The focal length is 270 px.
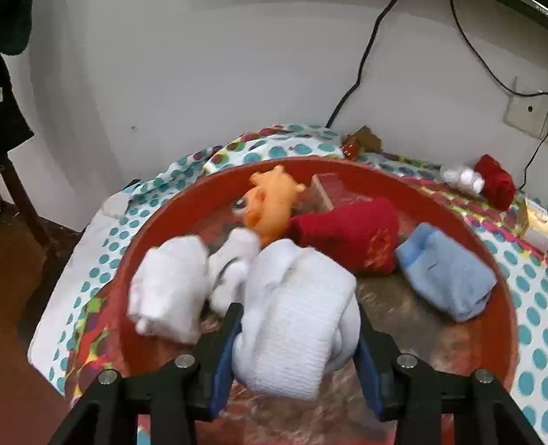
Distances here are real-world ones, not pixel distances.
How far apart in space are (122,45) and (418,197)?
634 mm

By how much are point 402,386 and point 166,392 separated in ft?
0.221

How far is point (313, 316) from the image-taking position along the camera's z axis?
8.5 cm

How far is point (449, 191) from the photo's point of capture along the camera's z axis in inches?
13.38

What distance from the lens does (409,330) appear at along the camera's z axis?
0.608 ft

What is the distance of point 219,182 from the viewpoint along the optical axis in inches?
11.36

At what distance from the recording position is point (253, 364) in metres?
0.083

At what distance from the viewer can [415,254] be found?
0.220m

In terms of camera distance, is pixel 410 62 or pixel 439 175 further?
pixel 439 175

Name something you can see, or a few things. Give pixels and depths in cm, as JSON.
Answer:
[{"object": "red roll", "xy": [495, 180], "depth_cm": 29.6}, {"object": "orange toy", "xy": [271, 202], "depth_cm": 23.4}, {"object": "light blue sock", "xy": [449, 276], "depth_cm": 18.6}, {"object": "rolled white sock", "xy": [295, 320], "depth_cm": 8.5}, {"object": "red tray", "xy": [506, 298], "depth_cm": 15.7}, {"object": "red sock", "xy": [348, 233], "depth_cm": 20.0}]

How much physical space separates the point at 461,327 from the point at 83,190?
1100mm

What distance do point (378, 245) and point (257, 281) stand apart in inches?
5.61

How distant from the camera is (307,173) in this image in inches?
12.58

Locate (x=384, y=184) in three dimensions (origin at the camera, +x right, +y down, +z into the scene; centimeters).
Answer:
(12.9, -4.6, 29.8)

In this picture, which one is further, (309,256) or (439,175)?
(439,175)

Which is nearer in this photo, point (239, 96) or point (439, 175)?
point (439, 175)

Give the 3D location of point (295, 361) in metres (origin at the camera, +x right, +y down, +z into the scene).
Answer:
(0.006, 0.045, 0.079)

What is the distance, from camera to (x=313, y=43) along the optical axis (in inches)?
13.94
